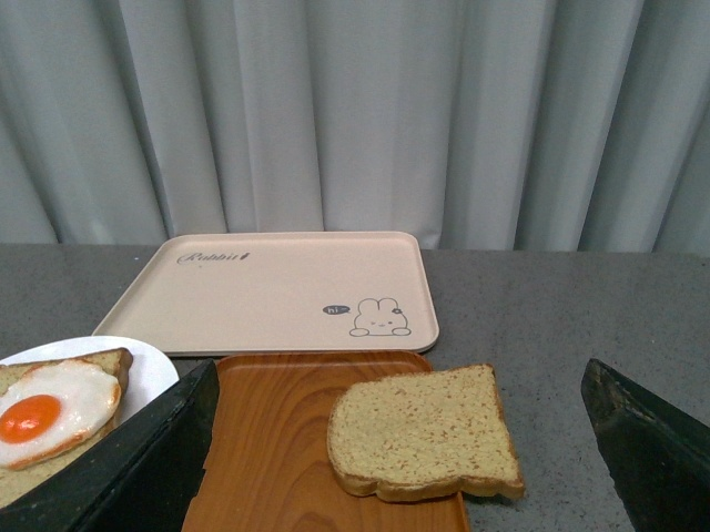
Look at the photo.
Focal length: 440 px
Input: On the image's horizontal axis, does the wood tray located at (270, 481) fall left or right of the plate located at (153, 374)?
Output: right
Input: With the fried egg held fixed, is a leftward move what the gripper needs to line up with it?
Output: yes
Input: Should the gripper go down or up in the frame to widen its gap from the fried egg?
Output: up
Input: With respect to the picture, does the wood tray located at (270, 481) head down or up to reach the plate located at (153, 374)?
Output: up
